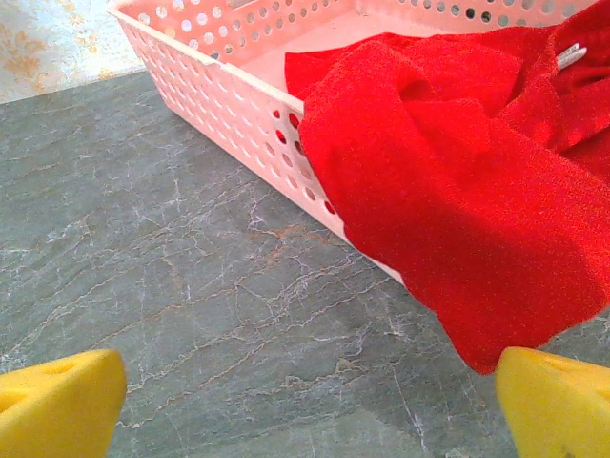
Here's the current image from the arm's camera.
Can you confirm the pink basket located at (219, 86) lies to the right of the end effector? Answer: no
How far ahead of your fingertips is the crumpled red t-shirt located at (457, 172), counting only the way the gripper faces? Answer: 19mm
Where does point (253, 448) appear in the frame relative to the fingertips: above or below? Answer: below
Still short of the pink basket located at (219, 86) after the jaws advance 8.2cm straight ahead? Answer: yes
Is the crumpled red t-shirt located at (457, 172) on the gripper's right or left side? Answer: right
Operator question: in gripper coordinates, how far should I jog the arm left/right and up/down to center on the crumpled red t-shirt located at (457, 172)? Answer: right by 36mm; up by 44mm
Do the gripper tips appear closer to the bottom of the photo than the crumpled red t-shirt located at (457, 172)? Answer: yes
